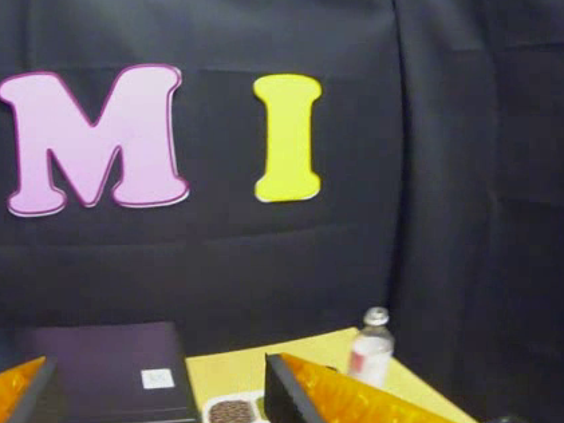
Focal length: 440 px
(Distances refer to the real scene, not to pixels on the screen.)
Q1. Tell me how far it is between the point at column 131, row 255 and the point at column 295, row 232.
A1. 384 millimetres

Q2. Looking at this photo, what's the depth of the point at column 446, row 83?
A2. 1042 millimetres

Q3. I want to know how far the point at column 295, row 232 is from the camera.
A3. 1039 millimetres

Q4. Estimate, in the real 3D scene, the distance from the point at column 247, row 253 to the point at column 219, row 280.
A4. 93 millimetres

